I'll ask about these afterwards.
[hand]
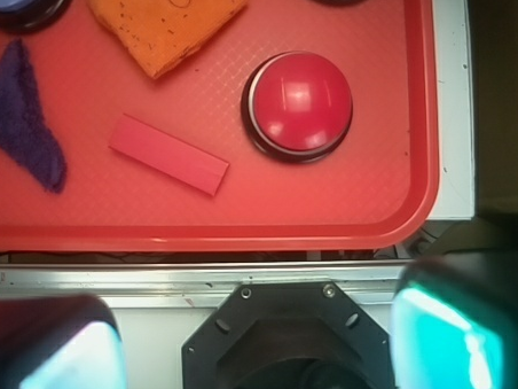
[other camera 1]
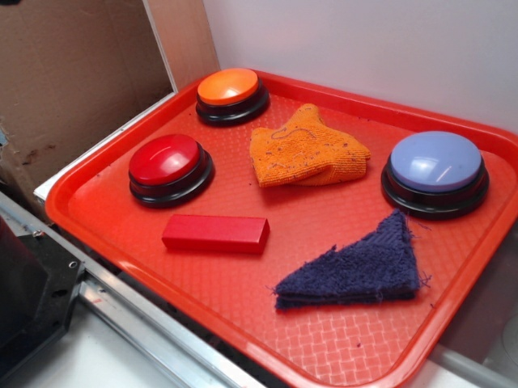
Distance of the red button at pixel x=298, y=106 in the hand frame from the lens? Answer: Roughly 257mm
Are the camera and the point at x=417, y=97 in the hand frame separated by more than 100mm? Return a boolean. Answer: True
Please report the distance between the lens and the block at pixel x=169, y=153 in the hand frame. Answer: Roughly 272mm
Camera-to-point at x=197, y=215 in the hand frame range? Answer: Roughly 280mm
